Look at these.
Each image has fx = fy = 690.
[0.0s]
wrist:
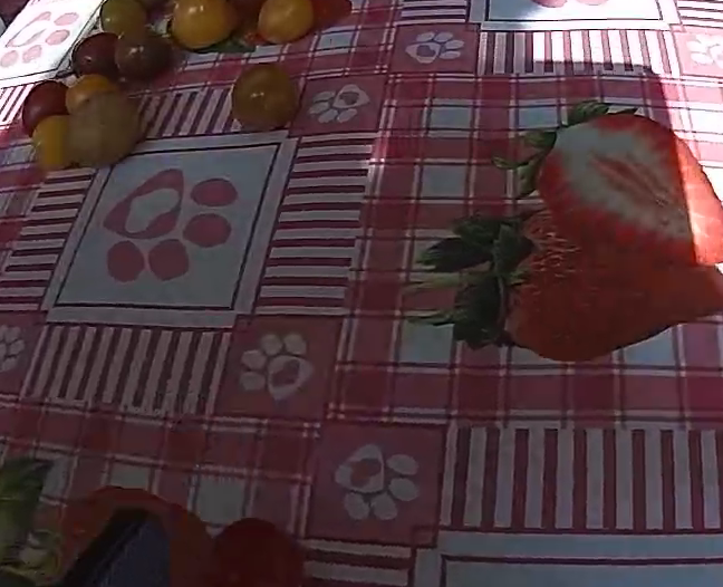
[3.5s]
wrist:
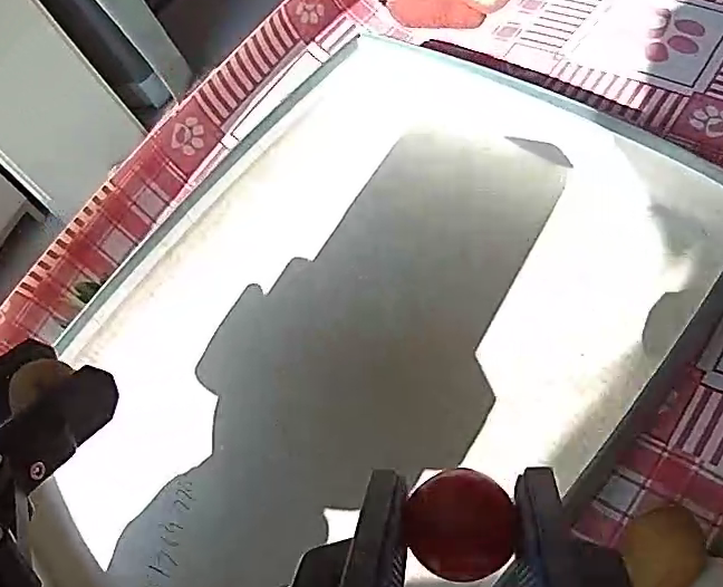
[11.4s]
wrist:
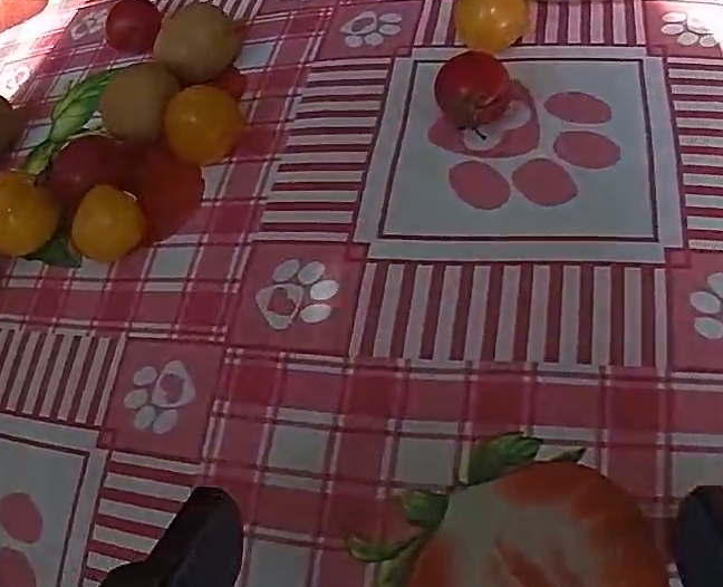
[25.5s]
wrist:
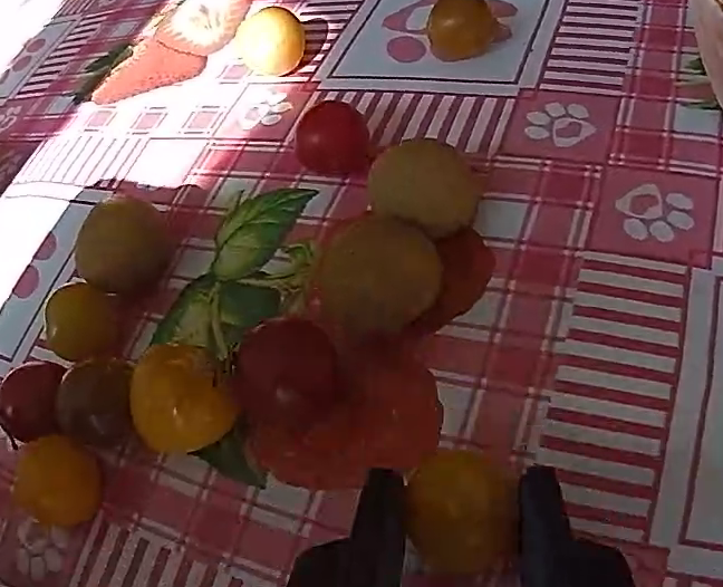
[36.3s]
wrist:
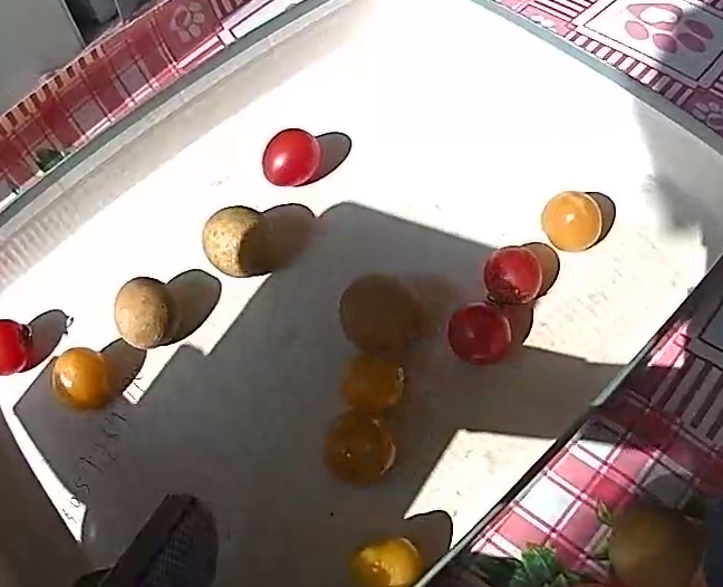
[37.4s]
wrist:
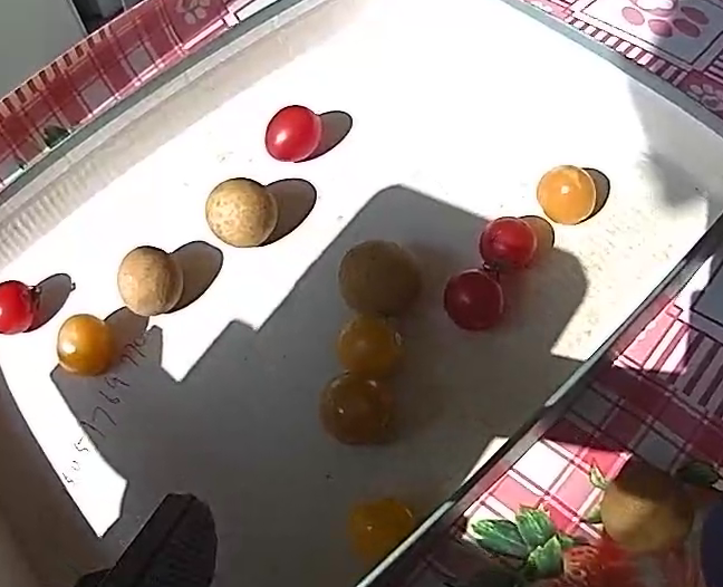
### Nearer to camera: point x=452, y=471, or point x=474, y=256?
Point x=452, y=471 is closer.

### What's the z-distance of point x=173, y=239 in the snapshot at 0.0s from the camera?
The depth is 204 mm.

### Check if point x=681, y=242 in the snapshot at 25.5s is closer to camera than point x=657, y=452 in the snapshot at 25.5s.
No.

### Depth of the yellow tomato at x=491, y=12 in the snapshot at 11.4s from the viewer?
Maybe 171 mm.

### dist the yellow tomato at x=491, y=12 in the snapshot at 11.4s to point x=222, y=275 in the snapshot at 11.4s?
Around 98 mm, point to point.

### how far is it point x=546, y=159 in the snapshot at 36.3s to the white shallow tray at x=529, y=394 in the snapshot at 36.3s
Somewhere around 100 mm.

